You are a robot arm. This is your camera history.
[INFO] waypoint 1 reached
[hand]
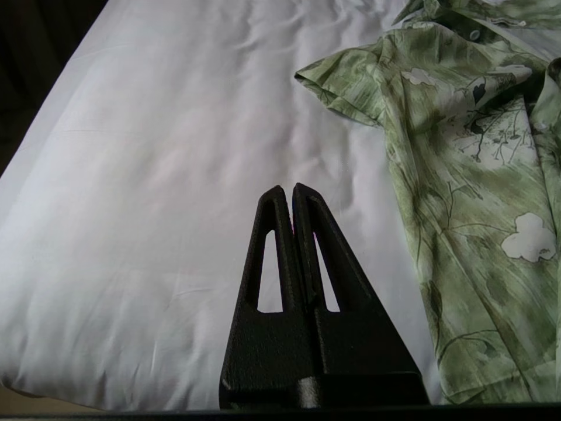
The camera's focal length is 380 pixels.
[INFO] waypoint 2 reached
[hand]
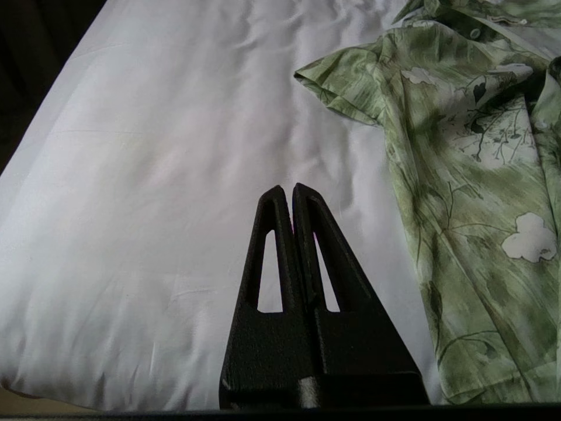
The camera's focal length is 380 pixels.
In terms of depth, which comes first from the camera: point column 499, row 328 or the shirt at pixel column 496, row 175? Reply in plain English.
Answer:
In this photo, of point column 499, row 328 and the shirt at pixel column 496, row 175, the one closer to the camera is point column 499, row 328.
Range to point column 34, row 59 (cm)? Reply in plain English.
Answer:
The estimated depth of point column 34, row 59 from the camera is 111.1 centimeters.
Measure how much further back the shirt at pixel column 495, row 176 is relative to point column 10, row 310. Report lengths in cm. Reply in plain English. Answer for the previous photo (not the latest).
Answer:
How much farther the shirt at pixel column 495, row 176 is than point column 10, row 310 from the camera: 14.1 centimeters.
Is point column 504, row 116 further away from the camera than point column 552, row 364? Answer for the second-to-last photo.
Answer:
yes
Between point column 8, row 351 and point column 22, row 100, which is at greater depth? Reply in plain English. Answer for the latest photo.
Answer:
Of point column 8, row 351 and point column 22, row 100, the one sitting further away is point column 22, row 100.
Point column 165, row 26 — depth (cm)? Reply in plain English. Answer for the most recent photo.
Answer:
Point column 165, row 26 appears at a camera distance of 48.3 centimeters.
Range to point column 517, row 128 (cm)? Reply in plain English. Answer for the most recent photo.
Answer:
From where the picture was taken, point column 517, row 128 is about 41.0 centimeters away.
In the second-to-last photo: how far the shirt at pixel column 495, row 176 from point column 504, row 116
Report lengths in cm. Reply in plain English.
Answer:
Measured point to point, the shirt at pixel column 495, row 176 and point column 504, row 116 are 9.3 centimeters apart.
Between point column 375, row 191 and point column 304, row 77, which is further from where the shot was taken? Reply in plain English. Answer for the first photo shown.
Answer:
Ranking point column 304, row 77 and point column 375, row 191 by depth, the farther comes out as point column 304, row 77.
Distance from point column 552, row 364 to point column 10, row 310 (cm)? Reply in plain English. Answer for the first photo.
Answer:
Point column 552, row 364 lies at a distance from point column 10, row 310 of about 38.3 centimeters.
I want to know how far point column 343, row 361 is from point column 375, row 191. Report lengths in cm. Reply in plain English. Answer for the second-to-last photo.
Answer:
Going straight from point column 343, row 361 to point column 375, row 191 covers 30.5 centimeters.
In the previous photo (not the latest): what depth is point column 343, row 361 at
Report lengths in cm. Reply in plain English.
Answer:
Point column 343, row 361 sits 7.2 centimeters from the camera.
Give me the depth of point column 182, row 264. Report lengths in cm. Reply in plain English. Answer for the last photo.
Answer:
Point column 182, row 264 lies at roughly 28.0 centimeters from the camera.
